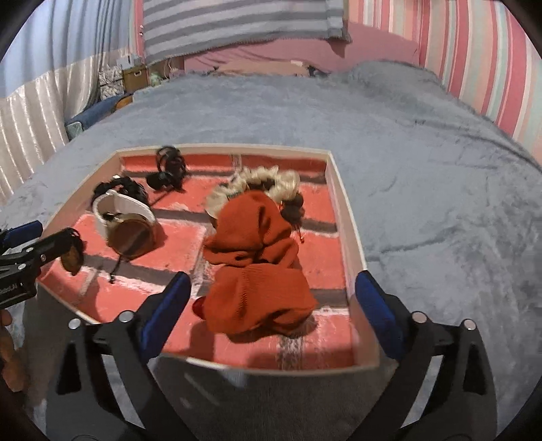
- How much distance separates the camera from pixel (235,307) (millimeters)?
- 98mm.
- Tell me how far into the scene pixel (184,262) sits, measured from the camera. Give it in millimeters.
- 165mm.
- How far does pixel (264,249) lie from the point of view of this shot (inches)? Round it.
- 5in.
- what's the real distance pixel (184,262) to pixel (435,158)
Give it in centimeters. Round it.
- 46cm.
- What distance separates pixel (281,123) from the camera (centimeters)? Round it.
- 41cm.
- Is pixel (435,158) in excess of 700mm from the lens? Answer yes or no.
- No.
